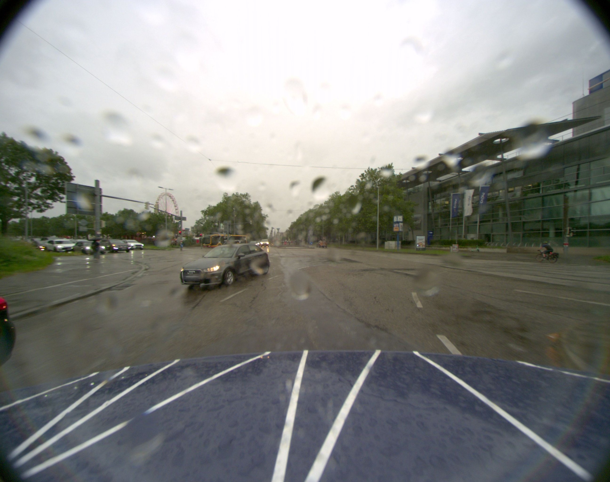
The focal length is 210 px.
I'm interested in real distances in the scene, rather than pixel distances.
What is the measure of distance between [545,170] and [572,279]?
130 ft

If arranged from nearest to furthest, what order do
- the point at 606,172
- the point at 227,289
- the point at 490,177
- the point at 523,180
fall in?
the point at 227,289
the point at 606,172
the point at 523,180
the point at 490,177

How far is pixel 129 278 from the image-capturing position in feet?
33.1

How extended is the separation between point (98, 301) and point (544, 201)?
65.8 metres

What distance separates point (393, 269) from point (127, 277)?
1299 centimetres

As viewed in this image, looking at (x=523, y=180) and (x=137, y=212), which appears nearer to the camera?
(x=523, y=180)

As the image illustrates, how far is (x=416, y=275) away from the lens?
365 inches

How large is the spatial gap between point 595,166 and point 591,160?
95cm

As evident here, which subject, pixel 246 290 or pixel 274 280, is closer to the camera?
pixel 246 290

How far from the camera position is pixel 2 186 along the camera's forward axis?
21965 millimetres

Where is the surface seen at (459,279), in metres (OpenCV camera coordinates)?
(6.08, 1.43, 8.52)

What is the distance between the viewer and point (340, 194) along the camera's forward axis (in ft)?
189

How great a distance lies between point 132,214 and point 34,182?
29.0 metres

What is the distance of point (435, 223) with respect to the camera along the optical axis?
1940 inches

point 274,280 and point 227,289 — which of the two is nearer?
point 227,289

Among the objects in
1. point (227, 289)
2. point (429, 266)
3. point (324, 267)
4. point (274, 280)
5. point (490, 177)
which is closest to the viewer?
point (227, 289)

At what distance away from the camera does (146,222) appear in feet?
163

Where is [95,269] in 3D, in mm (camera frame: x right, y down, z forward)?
(-11799, 1463, 12008)

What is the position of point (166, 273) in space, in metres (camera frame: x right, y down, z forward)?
(-7.29, 1.58, 11.22)

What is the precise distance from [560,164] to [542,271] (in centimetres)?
3696

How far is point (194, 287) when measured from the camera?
667cm

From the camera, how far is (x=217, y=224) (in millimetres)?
62556

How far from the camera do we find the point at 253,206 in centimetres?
6730
